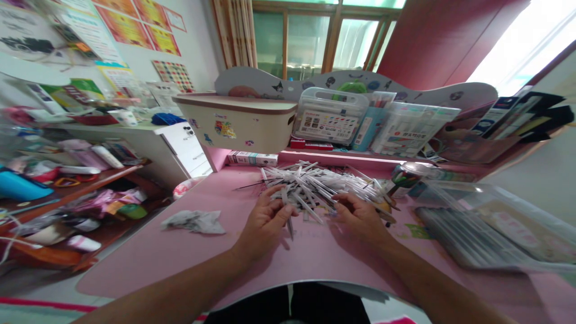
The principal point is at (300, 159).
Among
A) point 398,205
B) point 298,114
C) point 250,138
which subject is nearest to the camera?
point 250,138

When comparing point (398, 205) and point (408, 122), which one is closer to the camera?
point (408, 122)

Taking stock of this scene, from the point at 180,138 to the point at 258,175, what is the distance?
0.674 m

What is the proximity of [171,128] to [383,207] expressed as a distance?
3.412 feet

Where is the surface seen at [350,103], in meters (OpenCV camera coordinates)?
(0.118, -0.176, 0.330)

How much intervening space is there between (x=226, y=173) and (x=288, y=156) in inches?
8.99

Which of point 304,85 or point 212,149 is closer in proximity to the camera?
point 304,85

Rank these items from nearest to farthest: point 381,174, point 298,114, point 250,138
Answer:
point 250,138 → point 298,114 → point 381,174

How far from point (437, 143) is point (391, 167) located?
0.622 feet

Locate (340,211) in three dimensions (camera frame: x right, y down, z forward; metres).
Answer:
(0.081, 0.137, 0.279)

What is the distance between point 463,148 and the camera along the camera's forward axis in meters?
0.333

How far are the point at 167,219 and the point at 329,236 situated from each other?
338mm

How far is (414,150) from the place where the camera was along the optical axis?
1.141 ft

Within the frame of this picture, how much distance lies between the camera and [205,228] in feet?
0.898

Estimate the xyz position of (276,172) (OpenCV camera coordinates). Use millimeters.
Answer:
(-79, 58, 463)

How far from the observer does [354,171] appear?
51.9cm

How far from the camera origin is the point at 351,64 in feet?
8.699

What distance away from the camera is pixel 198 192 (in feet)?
1.254

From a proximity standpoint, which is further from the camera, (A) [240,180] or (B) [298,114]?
(A) [240,180]

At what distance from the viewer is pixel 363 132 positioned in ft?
1.182

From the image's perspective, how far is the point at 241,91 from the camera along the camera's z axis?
390 mm

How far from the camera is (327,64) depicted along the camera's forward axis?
196.8 centimetres

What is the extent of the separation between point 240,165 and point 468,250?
628mm
